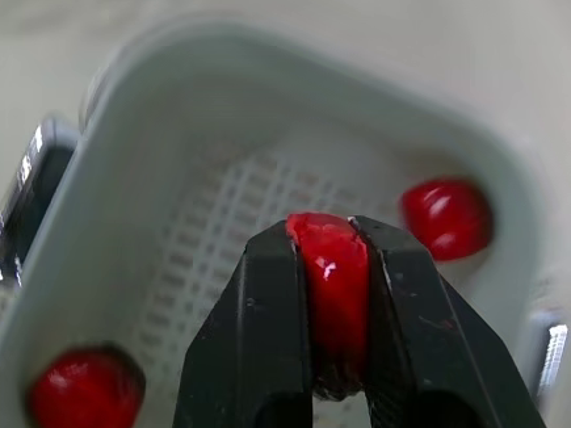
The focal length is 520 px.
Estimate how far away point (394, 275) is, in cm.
6.9
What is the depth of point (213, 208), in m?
0.199
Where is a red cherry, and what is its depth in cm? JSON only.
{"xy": [448, 213], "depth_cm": 16.2}
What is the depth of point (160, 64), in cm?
15.0
